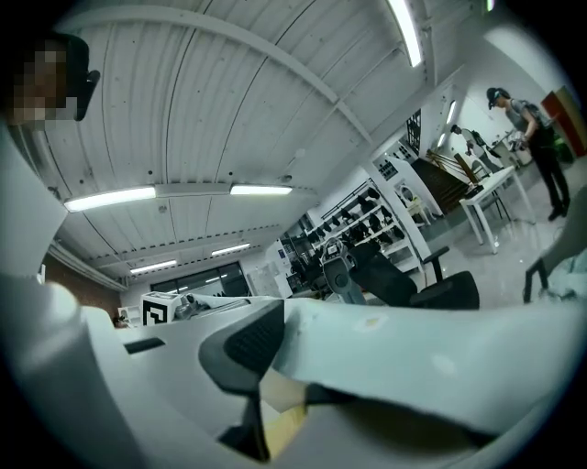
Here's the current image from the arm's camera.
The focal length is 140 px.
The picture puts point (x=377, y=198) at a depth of 2.26 m.
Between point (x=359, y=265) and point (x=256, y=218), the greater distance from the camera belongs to point (x=256, y=218).
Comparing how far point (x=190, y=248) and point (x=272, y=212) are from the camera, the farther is point (x=272, y=212).
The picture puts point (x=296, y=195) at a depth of 3.41 m.
